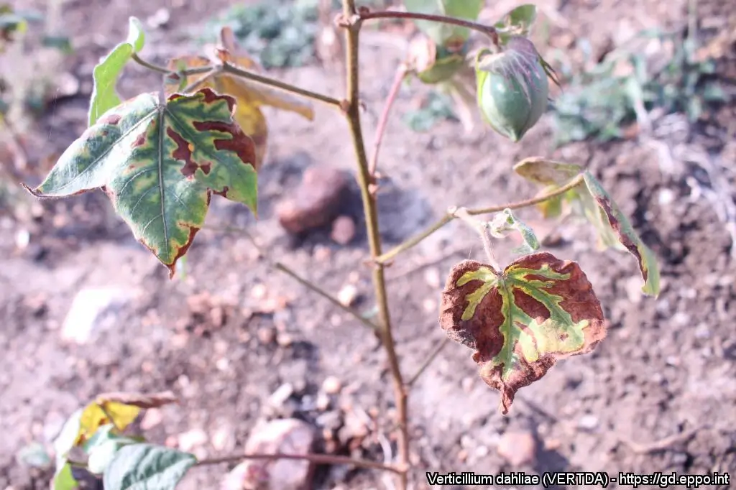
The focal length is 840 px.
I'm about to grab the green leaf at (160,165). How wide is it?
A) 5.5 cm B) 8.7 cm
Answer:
B) 8.7 cm
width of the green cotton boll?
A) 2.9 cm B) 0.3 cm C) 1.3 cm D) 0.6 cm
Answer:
A) 2.9 cm
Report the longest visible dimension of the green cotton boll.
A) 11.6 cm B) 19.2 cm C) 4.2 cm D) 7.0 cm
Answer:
C) 4.2 cm
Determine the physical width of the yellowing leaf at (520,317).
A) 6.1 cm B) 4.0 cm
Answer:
A) 6.1 cm
